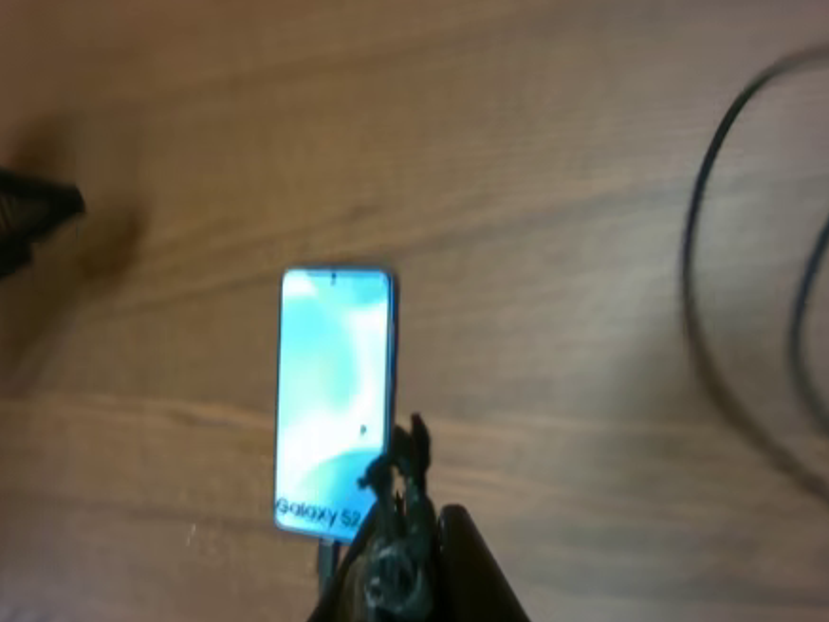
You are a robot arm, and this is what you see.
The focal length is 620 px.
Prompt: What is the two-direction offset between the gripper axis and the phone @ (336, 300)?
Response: 5.9 cm left and 7.4 cm down.

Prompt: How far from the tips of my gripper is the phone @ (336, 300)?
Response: 27.4 cm.

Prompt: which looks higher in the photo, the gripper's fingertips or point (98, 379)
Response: Point (98, 379).

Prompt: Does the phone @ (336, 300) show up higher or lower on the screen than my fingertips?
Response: Higher.

